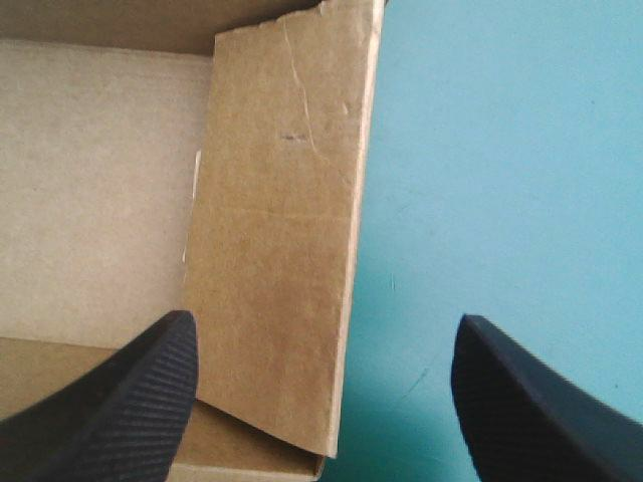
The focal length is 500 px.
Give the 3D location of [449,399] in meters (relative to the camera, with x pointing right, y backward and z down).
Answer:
(0.072, -0.280, 0.102)

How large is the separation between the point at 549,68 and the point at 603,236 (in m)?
0.10

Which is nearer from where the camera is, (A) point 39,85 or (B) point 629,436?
(B) point 629,436

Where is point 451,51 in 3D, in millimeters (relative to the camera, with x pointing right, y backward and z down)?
(78, -296, -99)

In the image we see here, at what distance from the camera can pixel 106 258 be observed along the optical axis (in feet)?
0.93

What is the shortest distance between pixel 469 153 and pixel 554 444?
0.23 m

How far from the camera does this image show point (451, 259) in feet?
0.94

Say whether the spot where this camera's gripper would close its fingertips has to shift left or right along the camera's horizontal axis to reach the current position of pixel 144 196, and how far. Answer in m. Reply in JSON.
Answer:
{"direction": "left", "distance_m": 0.103}

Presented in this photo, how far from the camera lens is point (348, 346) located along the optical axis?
283mm

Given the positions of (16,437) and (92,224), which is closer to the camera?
(16,437)

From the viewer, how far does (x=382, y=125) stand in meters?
0.29

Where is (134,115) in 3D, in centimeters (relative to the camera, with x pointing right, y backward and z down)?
(-10.9, -29.1, -5.9)

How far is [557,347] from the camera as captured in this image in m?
0.28

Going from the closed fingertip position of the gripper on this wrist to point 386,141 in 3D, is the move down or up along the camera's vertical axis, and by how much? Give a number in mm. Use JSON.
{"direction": "up", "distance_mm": 77}

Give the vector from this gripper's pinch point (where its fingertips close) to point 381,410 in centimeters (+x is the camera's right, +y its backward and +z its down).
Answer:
(3.3, -15.8, 7.6)

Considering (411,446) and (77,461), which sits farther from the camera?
(411,446)

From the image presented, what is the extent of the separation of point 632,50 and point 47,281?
0.36 metres

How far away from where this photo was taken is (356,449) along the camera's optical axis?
278 mm

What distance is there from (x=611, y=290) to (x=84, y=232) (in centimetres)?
30.0

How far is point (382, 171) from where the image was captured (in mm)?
292

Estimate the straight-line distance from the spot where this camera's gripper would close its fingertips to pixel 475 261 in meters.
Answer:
0.18

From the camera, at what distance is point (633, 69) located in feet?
0.95

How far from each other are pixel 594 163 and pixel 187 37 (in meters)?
0.24

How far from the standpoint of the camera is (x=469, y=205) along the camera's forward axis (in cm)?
28.8

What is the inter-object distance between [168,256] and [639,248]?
0.877 feet
